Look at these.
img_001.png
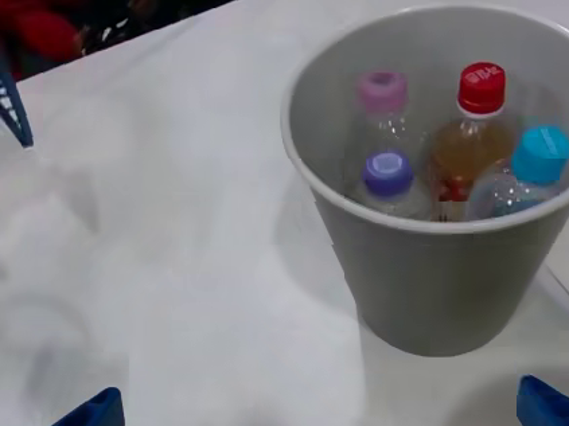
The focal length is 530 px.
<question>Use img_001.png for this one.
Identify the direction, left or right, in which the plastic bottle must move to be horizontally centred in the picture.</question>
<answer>left</answer>
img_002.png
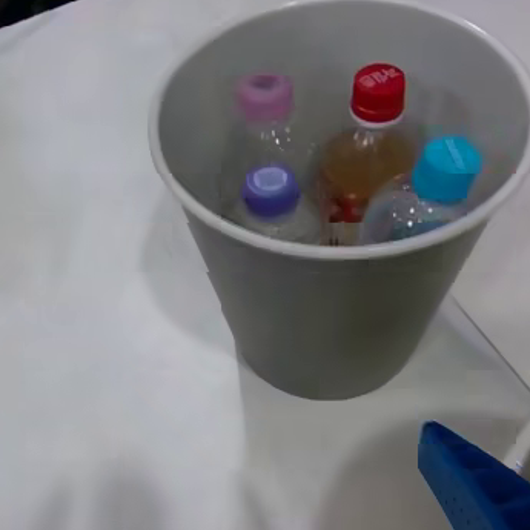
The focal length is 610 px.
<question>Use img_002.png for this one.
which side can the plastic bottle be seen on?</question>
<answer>right</answer>
